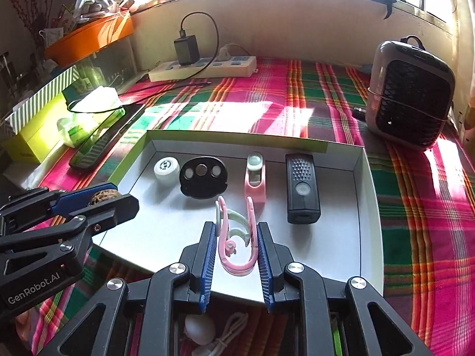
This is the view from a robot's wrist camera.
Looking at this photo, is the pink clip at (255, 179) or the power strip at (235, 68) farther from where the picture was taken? power strip
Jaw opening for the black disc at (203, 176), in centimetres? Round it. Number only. 5
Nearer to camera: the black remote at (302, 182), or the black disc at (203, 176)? black remote
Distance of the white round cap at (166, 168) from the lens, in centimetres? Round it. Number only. 21
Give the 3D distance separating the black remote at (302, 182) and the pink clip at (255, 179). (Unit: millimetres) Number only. 41
